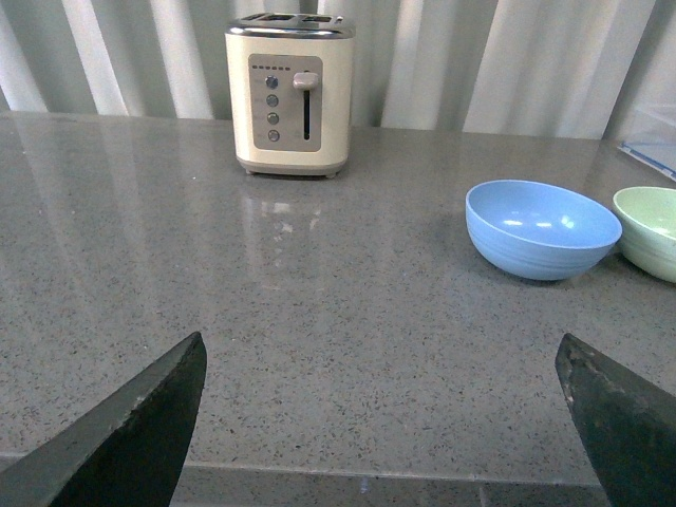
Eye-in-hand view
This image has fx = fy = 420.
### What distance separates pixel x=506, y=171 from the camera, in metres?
0.633 metres

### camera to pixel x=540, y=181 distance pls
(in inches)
23.8 inches

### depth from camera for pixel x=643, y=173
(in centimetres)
65.2 centimetres

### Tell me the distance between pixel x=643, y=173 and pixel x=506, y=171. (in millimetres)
224 millimetres

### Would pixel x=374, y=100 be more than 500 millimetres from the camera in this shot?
yes

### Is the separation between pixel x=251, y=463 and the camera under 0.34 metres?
yes

